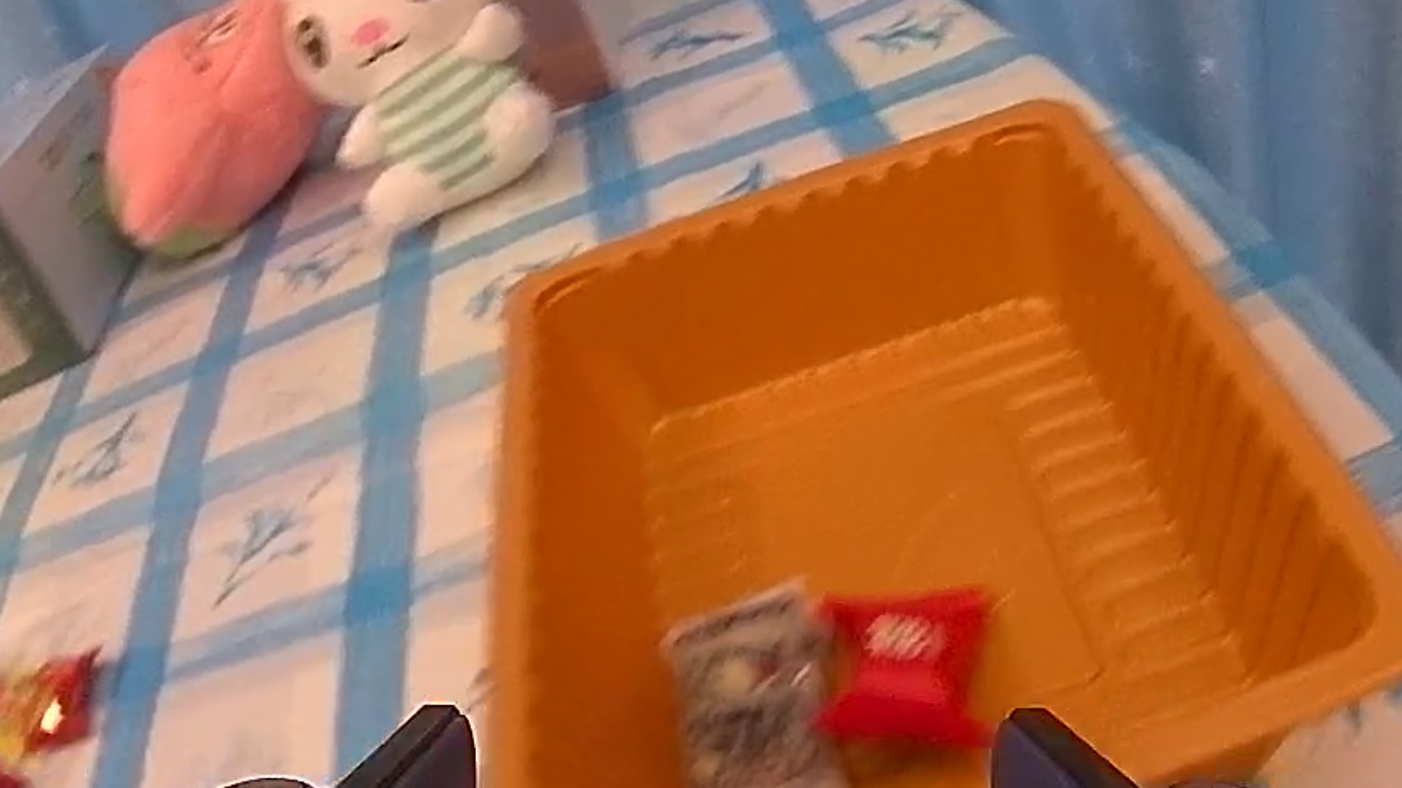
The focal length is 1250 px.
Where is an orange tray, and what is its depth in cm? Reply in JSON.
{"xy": [935, 361], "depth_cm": 45.0}
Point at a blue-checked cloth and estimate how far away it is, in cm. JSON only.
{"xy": [251, 504], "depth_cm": 52.6}
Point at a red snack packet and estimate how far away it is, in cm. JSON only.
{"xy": [907, 647], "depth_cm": 32.2}
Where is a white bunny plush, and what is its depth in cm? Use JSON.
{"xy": [399, 32], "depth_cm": 60.7}
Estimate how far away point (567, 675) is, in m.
0.33
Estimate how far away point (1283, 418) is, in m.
0.29
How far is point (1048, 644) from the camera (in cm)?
34.4
